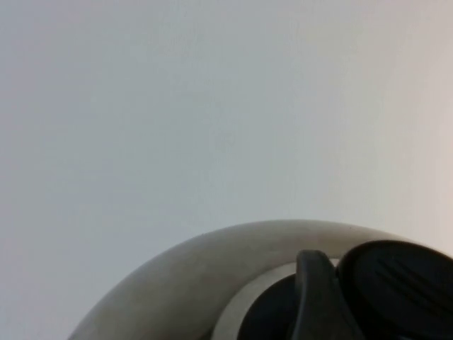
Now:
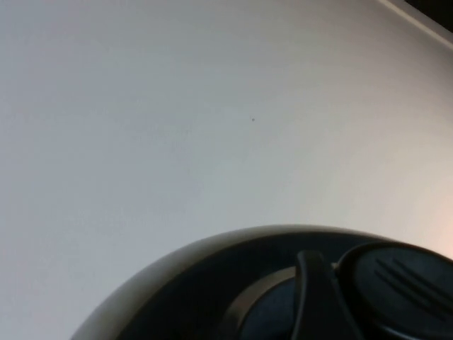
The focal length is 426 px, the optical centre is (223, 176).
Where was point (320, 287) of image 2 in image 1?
on the gripper
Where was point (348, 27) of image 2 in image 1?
out of view
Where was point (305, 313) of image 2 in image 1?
on the gripper
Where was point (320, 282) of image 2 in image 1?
on the gripper
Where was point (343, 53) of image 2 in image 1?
out of view
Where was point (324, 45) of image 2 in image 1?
out of view
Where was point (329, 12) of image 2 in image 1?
out of view
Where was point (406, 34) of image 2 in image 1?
out of view
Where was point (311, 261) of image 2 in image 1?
on the gripper
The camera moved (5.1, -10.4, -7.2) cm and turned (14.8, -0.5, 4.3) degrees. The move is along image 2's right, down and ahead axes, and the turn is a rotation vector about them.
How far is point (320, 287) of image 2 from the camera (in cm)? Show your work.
Match in image 1: it moves with the camera, so can't triangulate
Depth by eye ≈ 9.0 cm
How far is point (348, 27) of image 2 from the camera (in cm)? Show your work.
Match in image 1: out of view, so can't triangulate
Depth by eye ≈ 53.9 cm
